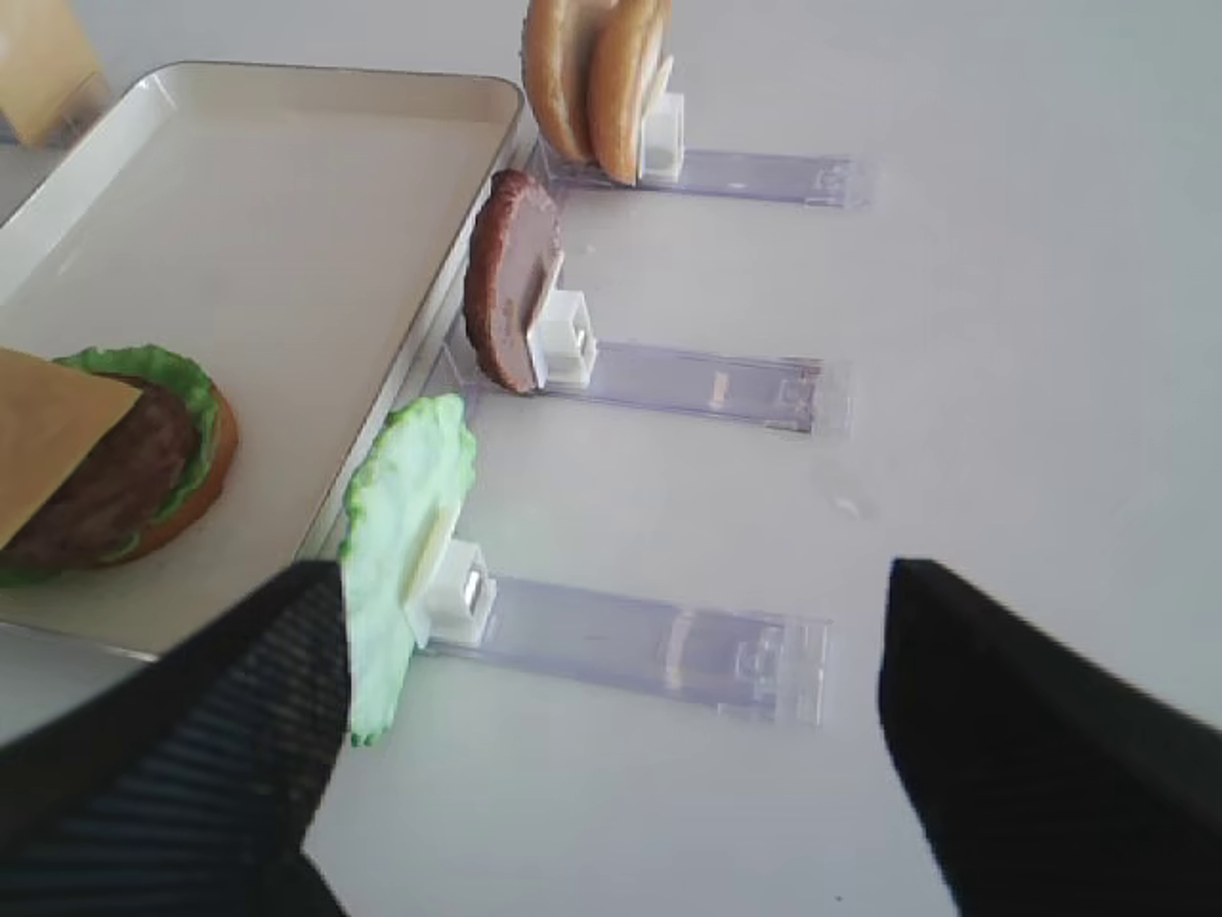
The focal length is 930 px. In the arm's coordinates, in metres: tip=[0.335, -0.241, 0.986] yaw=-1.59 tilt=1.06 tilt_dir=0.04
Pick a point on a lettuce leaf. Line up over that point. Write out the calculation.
Lettuce leaf: at (411, 526)
Going straight down, the gripper lands: below the image
Offset right in the image: about -0.080 m
Offset up in the image: about 0.108 m
Image right, in the arm's axes = (cos(yaw), sin(yaw)) = (cos(-1.59), sin(-1.59)) = (-0.019, -1.000)
Image up, in the arm's axes = (-sin(yaw), cos(yaw)) = (1.000, -0.019)
Move = offset right * image right + offset up * image up = -0.080 * (-0.019, -1.000) + 0.108 * (1.000, -0.019) = (0.110, 0.078) m
Target = tip + move = (0.335, -0.241) + (0.110, 0.078) = (0.445, -0.163) m
Length of the move = sqrt(0.110^2 + 0.078^2) = 0.135 m
Lined up before the move (within 0.02 m)? 0.135 >= 0.02, so no
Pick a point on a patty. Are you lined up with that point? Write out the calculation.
Patty: at (512, 277)
Going straight down, the gripper lands: below the image
Offset right in the image: about -0.053 m
Offset up in the image: about 0.219 m
Image right, in the arm's axes = (cos(yaw), sin(yaw)) = (cos(-1.59), sin(-1.59)) = (-0.019, -1.000)
Image up, in the arm's axes = (-sin(yaw), cos(yaw)) = (1.000, -0.019)
Move = offset right * image right + offset up * image up = -0.053 * (-0.019, -1.000) + 0.219 * (1.000, -0.019) = (0.220, 0.049) m
Target = tip + move = (0.335, -0.241) + (0.220, 0.049) = (0.555, -0.192) m
Length of the move = sqrt(0.220^2 + 0.049^2) = 0.225 m
Lined up (within 0.02 m)? 0.225 >= 0.02, so no
